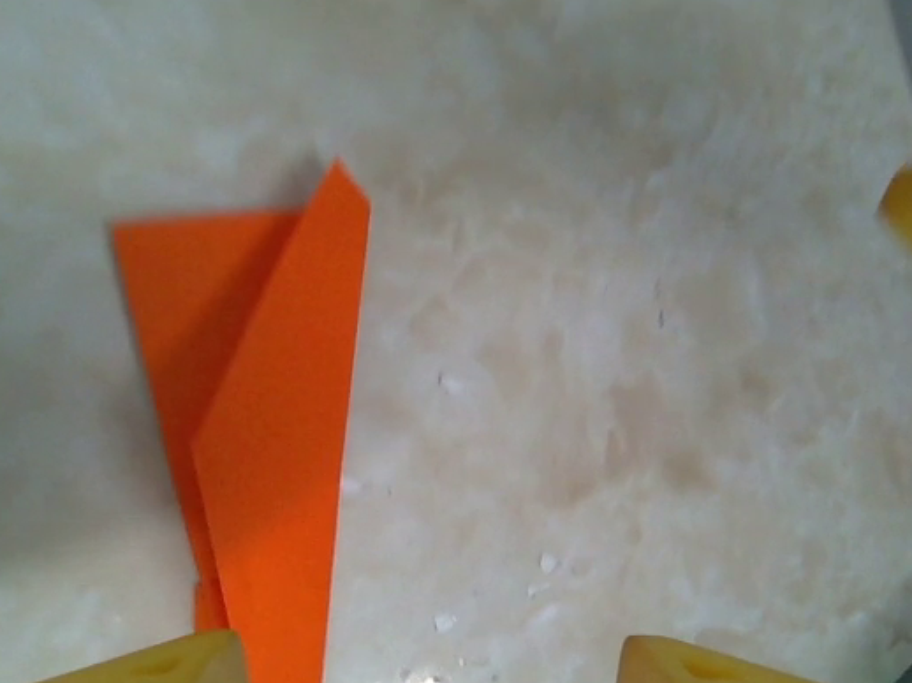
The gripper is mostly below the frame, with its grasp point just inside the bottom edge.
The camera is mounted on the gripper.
### How far must I push the gripper forward so the fingertips line up with the orange paper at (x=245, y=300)?
12.6 cm

### For alignment with the orange paper, how should the TCP move across and up or down in its own frame?
left 5.4 cm, then up 1.4 cm

